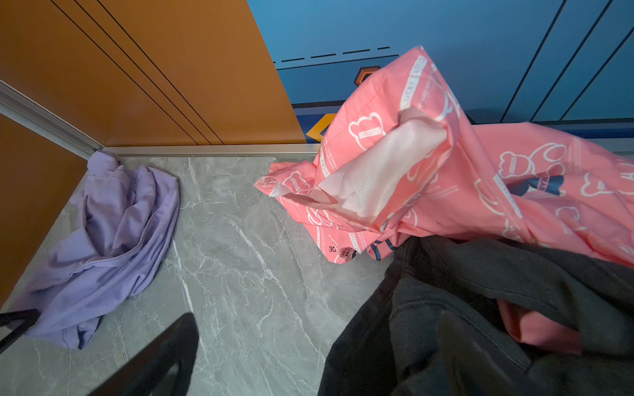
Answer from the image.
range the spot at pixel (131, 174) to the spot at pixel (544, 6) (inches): 29.3
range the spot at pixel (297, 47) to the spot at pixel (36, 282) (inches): 22.0
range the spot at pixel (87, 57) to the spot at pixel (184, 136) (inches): 7.8
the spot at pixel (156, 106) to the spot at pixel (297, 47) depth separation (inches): 6.6
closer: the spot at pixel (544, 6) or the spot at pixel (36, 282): spot at pixel (544, 6)
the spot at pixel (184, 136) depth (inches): 22.0
